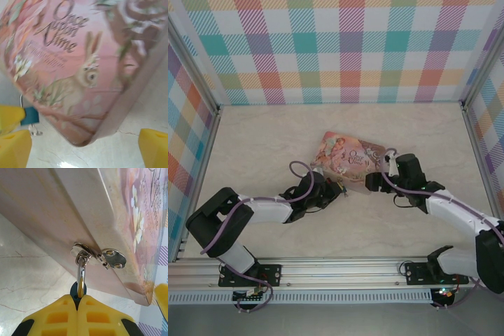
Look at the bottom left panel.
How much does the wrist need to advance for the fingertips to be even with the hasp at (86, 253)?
roughly 1.2 cm
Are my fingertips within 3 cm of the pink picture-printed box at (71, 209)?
no
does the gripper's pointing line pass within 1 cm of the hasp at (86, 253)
no
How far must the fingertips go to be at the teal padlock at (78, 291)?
roughly 1.0 cm
